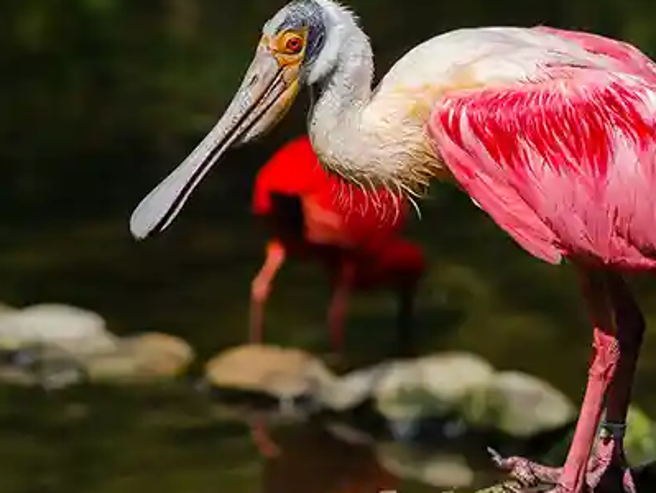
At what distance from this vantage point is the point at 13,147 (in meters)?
20.1

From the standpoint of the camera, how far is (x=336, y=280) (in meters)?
16.1

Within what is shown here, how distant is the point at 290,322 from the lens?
1603 centimetres

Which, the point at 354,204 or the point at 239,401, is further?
the point at 239,401

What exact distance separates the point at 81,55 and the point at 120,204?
522cm

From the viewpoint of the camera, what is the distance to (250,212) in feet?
60.7

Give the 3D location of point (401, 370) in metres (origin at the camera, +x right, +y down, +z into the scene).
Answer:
(0.27, 0.45, 14.25)

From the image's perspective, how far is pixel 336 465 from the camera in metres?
13.6

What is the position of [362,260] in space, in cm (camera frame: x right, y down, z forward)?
(14, 6, 1573)

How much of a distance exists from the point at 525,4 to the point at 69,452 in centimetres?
1265

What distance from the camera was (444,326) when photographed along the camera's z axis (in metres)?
16.1

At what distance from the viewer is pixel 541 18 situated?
2445 cm

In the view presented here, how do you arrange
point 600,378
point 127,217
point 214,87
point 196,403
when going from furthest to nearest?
point 214,87
point 127,217
point 196,403
point 600,378

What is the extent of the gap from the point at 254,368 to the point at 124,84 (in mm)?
7852

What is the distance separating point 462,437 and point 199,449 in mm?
959

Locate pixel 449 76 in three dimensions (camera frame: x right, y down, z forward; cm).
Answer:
(26, -36, 823)

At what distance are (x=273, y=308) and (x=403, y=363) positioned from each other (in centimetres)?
200

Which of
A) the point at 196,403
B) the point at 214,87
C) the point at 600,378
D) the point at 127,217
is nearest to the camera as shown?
the point at 600,378

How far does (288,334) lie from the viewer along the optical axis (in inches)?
620

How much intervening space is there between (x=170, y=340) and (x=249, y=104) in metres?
6.29

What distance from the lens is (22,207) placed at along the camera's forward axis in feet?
60.2

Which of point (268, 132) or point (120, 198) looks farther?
point (120, 198)

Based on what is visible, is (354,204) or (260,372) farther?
(260,372)
